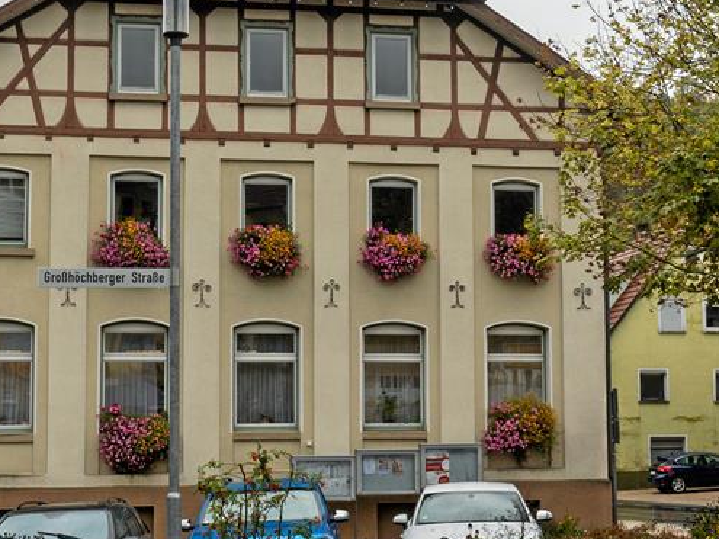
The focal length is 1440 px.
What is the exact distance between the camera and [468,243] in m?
24.4

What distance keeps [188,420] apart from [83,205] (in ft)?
12.7

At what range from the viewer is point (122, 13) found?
2367 centimetres

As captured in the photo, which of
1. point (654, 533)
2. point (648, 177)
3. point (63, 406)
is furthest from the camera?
point (63, 406)

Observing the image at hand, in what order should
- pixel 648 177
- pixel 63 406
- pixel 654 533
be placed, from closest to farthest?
pixel 654 533
pixel 648 177
pixel 63 406

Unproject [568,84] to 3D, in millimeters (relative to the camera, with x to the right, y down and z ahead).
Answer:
(2644, -2335, 18304)

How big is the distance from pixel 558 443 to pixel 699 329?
2796 centimetres

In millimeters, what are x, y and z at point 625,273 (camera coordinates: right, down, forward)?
(3545, 58, 19328)

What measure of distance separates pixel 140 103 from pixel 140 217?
1.86m

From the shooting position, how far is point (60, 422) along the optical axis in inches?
898

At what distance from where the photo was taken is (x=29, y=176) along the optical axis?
76.2ft

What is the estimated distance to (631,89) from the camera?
707 inches

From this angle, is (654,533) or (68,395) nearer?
(654,533)

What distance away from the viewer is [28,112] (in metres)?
23.2

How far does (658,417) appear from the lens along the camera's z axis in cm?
5116

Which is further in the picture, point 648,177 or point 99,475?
point 99,475

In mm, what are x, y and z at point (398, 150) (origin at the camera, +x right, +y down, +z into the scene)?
(657, -2008, 24304)

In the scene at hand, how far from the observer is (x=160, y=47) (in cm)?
2381

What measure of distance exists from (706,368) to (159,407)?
32.3 m

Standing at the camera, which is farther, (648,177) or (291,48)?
(291,48)

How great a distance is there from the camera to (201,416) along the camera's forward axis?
76.8ft

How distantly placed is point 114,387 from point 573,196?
27.3 feet

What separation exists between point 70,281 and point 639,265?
887cm
